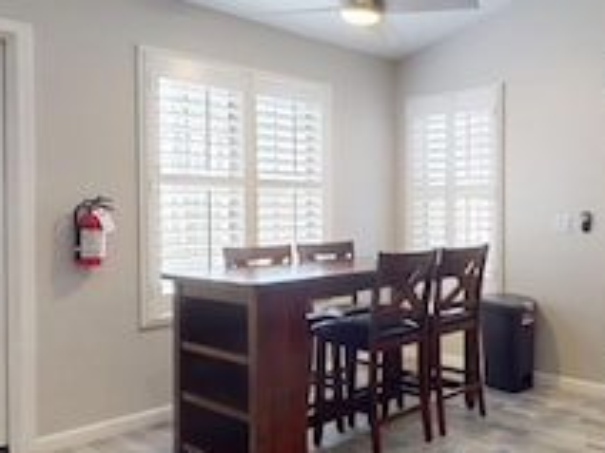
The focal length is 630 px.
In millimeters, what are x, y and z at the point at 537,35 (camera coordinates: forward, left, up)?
(4031, -1629, 1329)

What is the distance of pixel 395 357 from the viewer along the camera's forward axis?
3.66 m

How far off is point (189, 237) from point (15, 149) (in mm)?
982

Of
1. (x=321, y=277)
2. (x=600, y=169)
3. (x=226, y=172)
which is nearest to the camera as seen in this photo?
(x=321, y=277)

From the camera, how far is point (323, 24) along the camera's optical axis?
14.6ft

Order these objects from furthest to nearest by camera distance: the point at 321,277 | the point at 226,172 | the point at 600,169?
the point at 226,172 → the point at 600,169 → the point at 321,277

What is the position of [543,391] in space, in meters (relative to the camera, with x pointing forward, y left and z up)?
(3.96, -1.63, -1.13)

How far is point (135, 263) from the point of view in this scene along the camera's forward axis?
4.09m

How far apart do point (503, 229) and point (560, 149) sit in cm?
75

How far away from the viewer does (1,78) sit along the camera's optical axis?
3.85 metres

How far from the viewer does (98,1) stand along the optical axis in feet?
13.0

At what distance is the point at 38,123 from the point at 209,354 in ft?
5.03

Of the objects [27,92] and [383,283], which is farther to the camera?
[27,92]

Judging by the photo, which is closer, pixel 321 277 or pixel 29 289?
pixel 321 277

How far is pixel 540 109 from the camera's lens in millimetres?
4032

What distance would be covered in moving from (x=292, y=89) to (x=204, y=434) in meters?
2.39

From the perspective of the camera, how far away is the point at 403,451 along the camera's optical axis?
3.26 m

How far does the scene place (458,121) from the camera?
4676mm

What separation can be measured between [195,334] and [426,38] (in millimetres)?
2780

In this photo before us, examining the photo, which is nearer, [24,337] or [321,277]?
[321,277]

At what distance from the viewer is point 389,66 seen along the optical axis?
17.1 feet

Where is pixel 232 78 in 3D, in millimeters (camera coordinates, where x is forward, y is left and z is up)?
(4401, 349, 961)

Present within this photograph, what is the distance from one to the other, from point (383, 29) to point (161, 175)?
1.82 m
